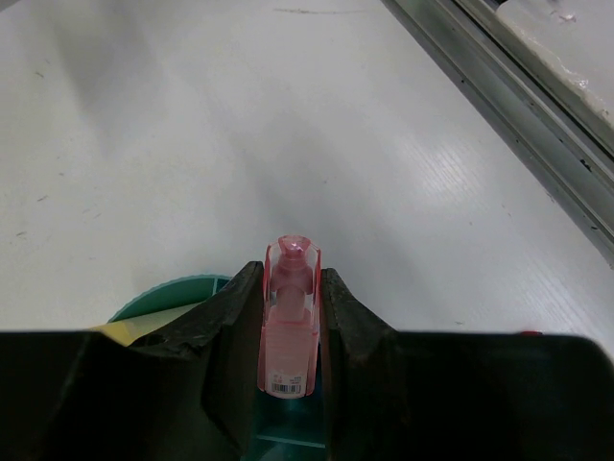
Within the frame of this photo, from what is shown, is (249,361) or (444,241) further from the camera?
(444,241)

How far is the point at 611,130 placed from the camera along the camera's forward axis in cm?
27.5

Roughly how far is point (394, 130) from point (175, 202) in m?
0.197

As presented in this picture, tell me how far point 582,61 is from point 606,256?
0.505 ft

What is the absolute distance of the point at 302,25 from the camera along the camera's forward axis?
0.359 metres

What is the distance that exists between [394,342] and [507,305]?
0.859 feet

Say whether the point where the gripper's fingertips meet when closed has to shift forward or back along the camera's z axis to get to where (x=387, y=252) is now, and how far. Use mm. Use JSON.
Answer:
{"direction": "forward", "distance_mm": 135}

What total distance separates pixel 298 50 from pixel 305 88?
44 mm

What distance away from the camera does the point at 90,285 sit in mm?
317

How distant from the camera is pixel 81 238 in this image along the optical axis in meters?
0.332

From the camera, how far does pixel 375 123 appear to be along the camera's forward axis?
0.317m

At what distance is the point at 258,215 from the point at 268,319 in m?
0.177

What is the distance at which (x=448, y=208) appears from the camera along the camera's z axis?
286 millimetres

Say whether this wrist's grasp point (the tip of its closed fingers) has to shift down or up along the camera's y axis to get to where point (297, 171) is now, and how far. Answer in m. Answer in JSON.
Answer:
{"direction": "up", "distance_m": 0.069}

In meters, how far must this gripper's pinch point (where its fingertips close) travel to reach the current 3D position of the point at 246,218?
0.170

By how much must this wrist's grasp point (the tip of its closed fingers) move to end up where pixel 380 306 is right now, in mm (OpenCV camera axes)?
(59, 36, 124)

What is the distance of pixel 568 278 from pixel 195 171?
0.302 meters

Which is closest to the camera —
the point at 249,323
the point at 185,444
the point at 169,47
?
the point at 185,444

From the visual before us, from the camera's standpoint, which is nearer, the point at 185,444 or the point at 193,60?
the point at 185,444

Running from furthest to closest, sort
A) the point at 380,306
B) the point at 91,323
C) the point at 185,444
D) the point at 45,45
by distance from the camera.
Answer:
the point at 45,45 > the point at 91,323 > the point at 380,306 > the point at 185,444

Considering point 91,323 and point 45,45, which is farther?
point 45,45

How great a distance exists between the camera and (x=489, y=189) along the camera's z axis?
285 mm

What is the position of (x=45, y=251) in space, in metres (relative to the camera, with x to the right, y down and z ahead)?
(-0.234, 0.015, 0.334)

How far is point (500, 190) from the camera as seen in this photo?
28.4 centimetres

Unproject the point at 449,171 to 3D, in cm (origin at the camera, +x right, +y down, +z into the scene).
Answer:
(11.2, -4.9, 29.4)

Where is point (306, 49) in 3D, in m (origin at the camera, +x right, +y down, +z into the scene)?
(0.000, -0.172, 0.350)

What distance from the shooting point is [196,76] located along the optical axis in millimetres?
362
